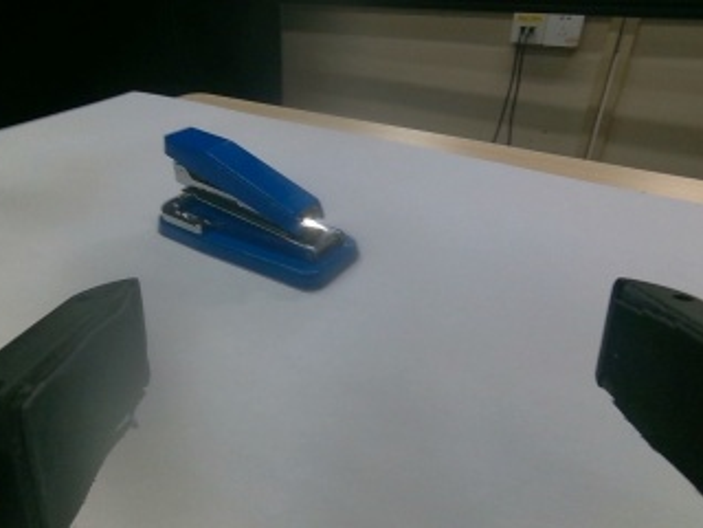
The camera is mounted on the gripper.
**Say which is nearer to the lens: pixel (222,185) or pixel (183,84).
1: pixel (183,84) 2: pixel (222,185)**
2: pixel (222,185)

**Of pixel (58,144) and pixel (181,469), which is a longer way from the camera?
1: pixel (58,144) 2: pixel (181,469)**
1: pixel (58,144)

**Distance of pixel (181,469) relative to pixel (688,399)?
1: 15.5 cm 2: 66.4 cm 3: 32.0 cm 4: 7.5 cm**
1: 15.5 cm

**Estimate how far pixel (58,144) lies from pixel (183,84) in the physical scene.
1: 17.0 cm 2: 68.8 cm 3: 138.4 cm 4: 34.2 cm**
2: 68.8 cm

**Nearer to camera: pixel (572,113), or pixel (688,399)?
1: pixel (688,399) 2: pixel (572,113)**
1: pixel (688,399)

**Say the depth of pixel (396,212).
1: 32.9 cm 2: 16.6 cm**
1: 32.9 cm

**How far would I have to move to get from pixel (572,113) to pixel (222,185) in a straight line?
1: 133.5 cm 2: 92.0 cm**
1: 133.5 cm

